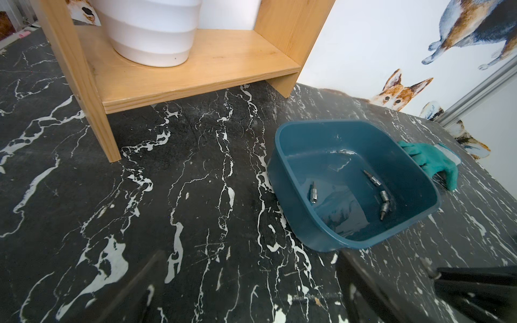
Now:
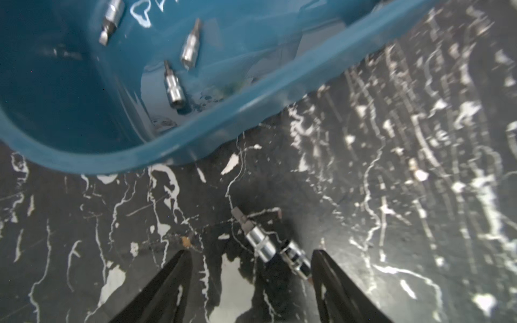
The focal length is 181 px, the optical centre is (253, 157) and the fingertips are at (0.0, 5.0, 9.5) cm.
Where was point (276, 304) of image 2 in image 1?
out of view
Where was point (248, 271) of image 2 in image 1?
out of view
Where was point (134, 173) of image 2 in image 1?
[287, 249]
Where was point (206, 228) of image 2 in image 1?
[328, 295]
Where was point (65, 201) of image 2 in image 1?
[249, 256]
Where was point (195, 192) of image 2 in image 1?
[319, 271]
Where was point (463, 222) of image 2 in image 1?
out of view
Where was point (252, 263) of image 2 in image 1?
out of view
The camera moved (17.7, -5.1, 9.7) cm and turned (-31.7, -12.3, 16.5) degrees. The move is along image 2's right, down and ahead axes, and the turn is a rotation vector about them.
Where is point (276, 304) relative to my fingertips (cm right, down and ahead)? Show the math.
Match in image 1: out of view, so can't triangulate
Depth ≈ 10.6 cm
Right of the camera ≈ 1.4 cm
Down from the camera ≈ 8.1 cm
From the fingertips = (right, down, depth) - fingertips = (1.4, 8.1, 10.6) - (0.0, 5.0, 9.5) = (1.4, 3.1, 1.1) cm
Between the fingers? no
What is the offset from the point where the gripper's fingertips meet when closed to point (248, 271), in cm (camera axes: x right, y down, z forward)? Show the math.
Match in image 1: out of view, so can't triangulate
Depth ≈ 10.9 cm
Right of the camera ≈ -0.2 cm
Down from the camera ≈ 6.5 cm
From the fingertips = (right, down, depth) - fingertips = (-0.2, 6.5, 10.9) - (0.0, 5.0, 9.5) = (-0.2, 1.5, 1.4) cm
Between the fingers? no
